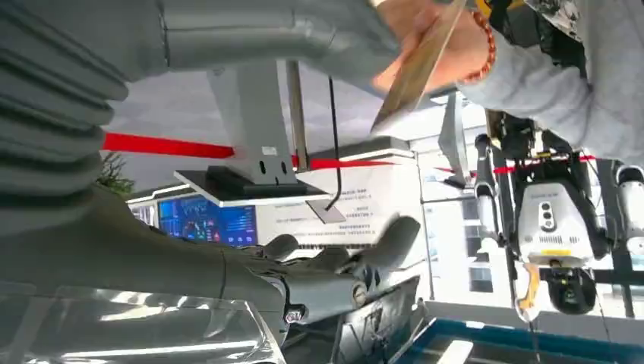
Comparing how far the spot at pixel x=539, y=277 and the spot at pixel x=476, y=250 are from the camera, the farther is the spot at pixel x=476, y=250.
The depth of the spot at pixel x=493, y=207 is 1.76 m.
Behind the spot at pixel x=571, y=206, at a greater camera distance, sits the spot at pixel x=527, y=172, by 0.25 m.
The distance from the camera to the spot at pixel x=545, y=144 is 1.53 m.
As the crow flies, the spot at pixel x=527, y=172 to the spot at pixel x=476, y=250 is 5.46 m.
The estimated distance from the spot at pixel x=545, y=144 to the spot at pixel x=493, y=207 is 0.41 m.
